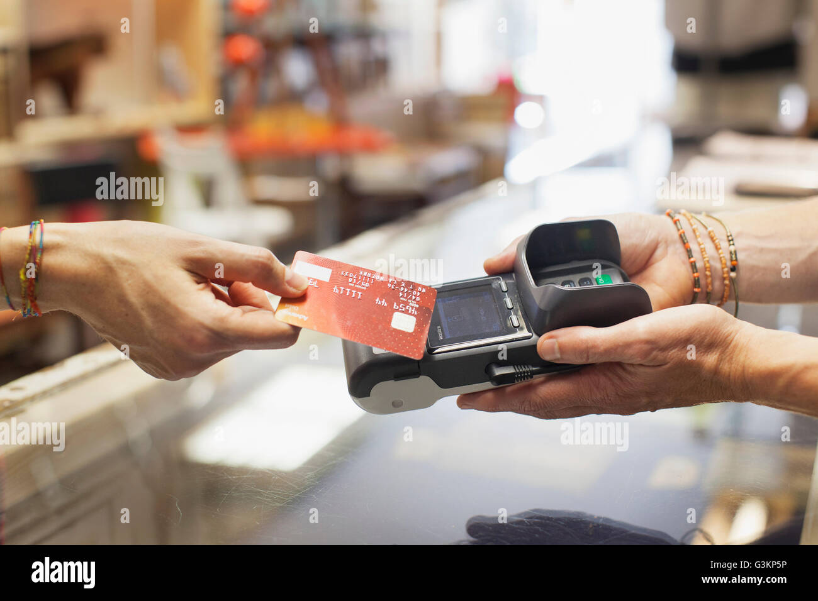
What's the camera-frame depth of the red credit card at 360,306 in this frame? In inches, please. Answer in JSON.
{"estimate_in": 22.9}
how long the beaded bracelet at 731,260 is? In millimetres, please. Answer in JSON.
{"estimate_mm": 71}
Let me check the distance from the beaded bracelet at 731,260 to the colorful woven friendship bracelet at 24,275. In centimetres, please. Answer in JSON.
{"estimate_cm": 45.7}
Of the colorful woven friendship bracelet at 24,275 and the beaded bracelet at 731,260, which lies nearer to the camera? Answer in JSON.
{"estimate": "colorful woven friendship bracelet"}
